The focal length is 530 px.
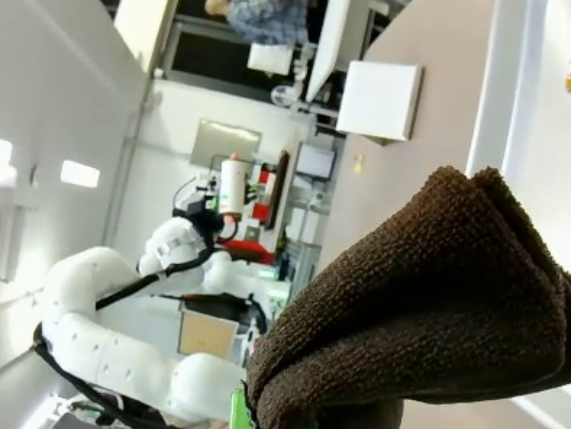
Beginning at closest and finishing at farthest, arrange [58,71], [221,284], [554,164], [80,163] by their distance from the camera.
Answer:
1. [554,164]
2. [221,284]
3. [58,71]
4. [80,163]

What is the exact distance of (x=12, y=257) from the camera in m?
3.427

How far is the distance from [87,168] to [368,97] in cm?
453.6

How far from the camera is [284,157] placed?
2.519m

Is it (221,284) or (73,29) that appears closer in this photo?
(221,284)

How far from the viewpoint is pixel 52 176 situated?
397.2 centimetres

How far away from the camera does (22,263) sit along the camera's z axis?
3.629 metres

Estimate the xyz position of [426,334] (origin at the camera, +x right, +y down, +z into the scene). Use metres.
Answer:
(0.029, 0.024, 0.105)

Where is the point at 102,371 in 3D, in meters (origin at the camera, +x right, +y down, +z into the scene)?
(-0.340, 0.289, 0.912)

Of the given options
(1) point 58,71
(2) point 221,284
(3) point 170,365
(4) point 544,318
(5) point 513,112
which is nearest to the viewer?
(4) point 544,318

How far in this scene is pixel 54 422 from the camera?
15.170 feet

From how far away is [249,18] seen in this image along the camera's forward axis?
428.0 centimetres

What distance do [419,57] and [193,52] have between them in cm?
580.0

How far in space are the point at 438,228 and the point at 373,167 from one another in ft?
2.610

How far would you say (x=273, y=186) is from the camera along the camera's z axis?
9.058 ft

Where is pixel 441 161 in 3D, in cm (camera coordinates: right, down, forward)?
(17.3, -6.0, 57.0)

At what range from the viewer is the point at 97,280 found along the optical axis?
1089 mm

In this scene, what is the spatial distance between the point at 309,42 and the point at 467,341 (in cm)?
462.4

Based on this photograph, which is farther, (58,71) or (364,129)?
(58,71)

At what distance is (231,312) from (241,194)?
2.151m

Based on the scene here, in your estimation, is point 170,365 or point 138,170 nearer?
point 170,365

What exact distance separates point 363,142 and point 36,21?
9.802 feet

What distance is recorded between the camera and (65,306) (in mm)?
1000
